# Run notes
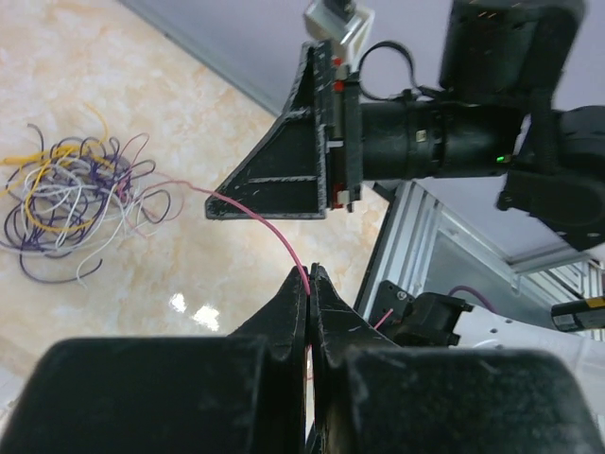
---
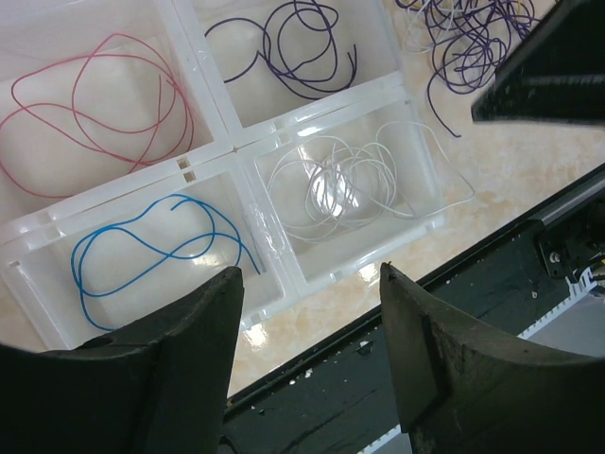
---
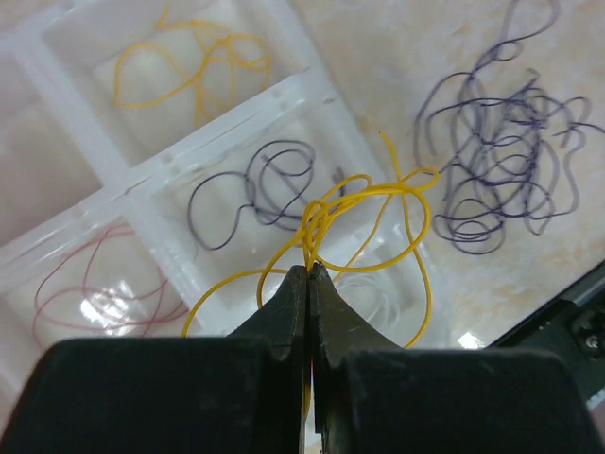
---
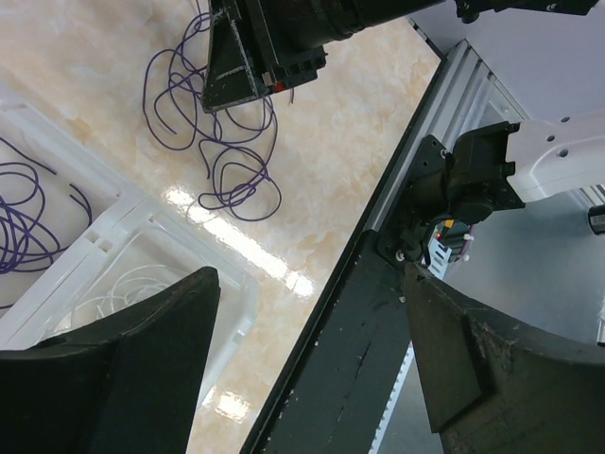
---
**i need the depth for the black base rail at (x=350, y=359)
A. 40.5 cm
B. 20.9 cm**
A

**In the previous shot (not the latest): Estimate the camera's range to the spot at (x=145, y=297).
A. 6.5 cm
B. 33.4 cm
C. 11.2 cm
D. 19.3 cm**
B

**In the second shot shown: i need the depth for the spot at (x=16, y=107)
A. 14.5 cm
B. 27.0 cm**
B

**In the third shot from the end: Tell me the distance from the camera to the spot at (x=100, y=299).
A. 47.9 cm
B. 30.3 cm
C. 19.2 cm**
B

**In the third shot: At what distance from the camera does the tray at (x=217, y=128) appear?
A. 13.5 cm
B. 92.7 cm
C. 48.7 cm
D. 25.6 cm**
D

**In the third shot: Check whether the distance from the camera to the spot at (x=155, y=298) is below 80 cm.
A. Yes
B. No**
A

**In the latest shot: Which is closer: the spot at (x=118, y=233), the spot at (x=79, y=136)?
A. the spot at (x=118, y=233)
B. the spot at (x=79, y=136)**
A

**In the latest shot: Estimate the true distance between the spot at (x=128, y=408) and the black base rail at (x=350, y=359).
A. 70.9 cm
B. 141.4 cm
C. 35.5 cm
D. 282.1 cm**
C

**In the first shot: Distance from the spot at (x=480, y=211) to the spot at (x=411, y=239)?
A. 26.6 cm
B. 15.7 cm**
B

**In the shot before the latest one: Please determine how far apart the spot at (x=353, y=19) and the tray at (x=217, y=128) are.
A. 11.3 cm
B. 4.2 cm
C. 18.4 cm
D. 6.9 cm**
C

